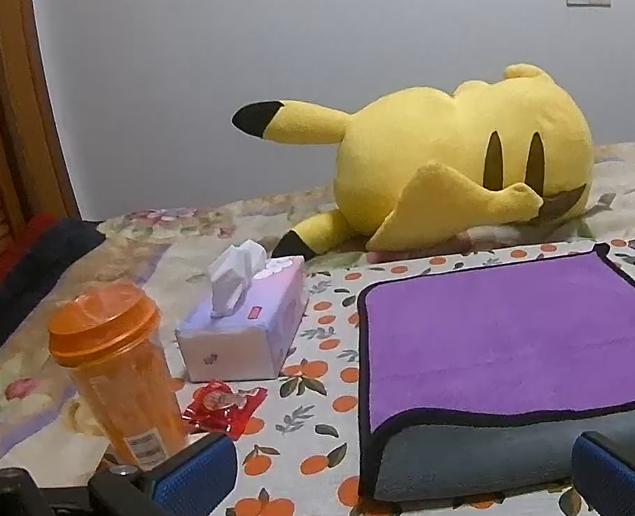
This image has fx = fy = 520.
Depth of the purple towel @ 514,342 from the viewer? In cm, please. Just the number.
43.3
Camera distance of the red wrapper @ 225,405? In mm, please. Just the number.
415
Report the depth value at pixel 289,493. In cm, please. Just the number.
32.8
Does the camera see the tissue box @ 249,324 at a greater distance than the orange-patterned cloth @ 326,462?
yes
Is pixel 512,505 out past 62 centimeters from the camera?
no
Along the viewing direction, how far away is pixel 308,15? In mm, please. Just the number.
1646
